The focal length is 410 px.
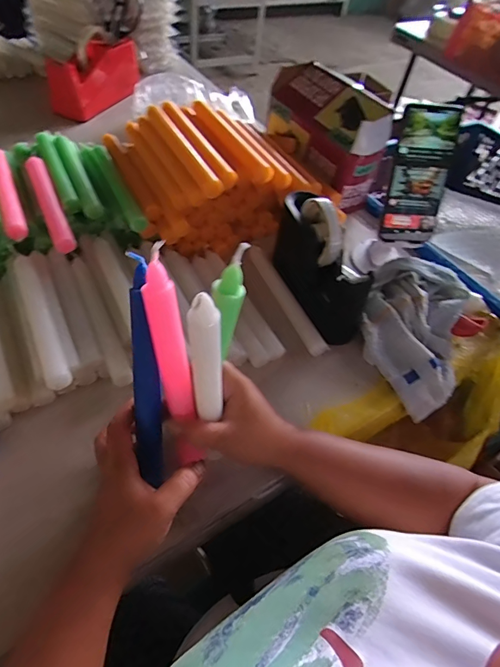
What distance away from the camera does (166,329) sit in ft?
1.039

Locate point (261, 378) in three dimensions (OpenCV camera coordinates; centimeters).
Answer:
(1.4, 5.2, 47.4)

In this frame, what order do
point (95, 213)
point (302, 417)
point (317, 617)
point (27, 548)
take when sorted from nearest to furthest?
point (317, 617), point (27, 548), point (302, 417), point (95, 213)

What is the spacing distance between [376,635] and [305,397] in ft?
0.856

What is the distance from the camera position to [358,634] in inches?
8.99

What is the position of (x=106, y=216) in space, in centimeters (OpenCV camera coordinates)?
(-19.9, -16.2, 56.3)

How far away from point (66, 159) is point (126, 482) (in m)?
0.489

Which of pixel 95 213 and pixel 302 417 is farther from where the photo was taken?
pixel 95 213

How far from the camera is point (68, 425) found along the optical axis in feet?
1.364

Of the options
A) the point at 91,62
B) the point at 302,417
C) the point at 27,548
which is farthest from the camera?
the point at 91,62

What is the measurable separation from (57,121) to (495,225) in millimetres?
860

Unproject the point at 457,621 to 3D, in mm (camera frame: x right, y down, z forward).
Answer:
(110, 153, 216)

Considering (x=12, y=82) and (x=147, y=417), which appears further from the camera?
(x=12, y=82)

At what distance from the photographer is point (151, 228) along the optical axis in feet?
1.804

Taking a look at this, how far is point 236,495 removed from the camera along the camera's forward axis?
0.397 meters

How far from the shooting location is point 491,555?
0.842 ft

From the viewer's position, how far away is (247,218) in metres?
0.608

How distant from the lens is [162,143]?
21.75 inches

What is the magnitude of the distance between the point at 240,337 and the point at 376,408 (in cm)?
17.7

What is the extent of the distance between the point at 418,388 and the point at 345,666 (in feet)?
1.050

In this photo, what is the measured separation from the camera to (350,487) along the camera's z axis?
1.214 feet

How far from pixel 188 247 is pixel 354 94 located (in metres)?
0.364

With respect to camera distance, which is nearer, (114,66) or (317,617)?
(317,617)
